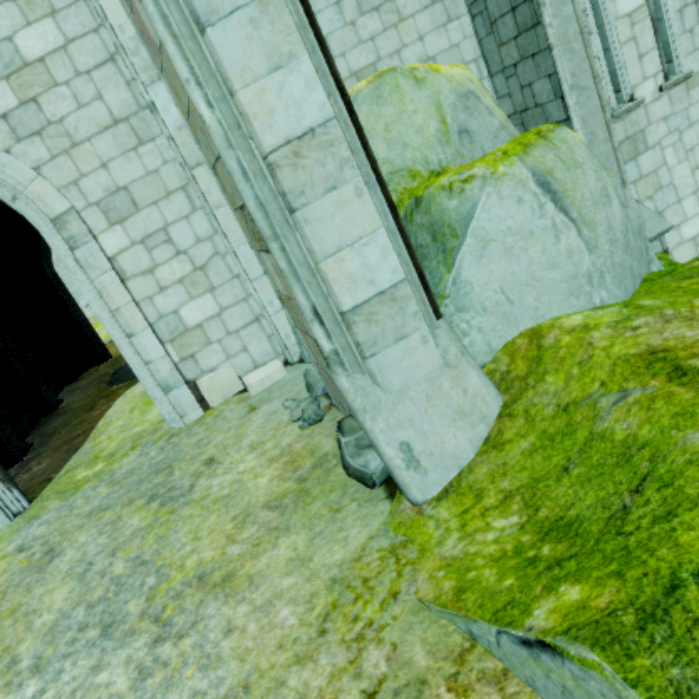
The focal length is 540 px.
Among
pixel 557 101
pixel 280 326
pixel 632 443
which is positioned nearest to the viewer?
pixel 632 443

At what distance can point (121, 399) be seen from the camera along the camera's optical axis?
10.9 m

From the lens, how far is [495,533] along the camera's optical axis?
3025 mm

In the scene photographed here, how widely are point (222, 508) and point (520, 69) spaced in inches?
307

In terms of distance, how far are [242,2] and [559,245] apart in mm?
2754

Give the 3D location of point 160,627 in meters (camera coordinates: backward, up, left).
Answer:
(-3.57, -2.00, 1.36)

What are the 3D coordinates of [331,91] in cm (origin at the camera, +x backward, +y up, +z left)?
(-342, 156, 14)

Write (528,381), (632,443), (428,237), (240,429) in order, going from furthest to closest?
(240,429) → (428,237) → (528,381) → (632,443)

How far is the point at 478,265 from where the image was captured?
14.2 ft

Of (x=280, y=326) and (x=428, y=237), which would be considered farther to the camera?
(x=280, y=326)

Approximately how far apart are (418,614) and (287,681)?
794mm

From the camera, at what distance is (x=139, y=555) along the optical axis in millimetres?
4610

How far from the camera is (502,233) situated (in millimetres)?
4295

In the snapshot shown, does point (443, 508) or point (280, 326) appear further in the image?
point (280, 326)

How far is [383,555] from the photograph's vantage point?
3.34m

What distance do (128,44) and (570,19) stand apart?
5.89m

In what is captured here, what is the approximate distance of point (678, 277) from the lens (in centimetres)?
497

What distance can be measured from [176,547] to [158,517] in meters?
0.81

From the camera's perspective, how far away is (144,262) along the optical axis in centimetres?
701

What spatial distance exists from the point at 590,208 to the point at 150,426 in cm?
698

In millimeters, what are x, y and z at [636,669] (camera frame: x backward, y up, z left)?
(-1750, -1023, -899)

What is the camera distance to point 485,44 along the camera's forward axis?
9117mm
